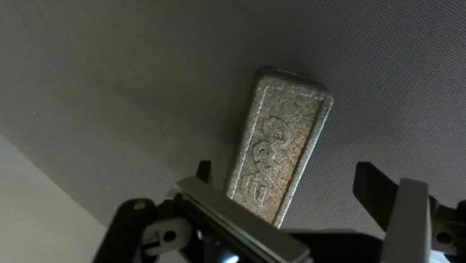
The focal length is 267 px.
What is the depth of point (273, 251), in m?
0.072
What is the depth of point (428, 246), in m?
0.075
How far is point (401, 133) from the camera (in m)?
0.203
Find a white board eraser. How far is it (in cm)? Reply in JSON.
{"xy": [278, 139], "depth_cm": 17.7}
